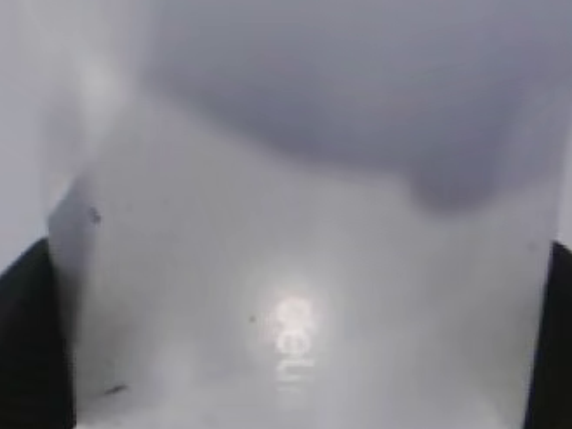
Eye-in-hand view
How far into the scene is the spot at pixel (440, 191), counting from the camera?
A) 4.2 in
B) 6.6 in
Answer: A
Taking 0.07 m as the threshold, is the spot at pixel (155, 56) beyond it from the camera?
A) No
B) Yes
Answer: B
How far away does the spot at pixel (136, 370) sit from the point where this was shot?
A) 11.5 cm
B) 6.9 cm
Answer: A
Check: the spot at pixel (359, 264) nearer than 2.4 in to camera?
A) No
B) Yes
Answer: A
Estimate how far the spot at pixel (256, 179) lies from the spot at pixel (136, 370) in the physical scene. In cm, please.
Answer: 3.1 cm
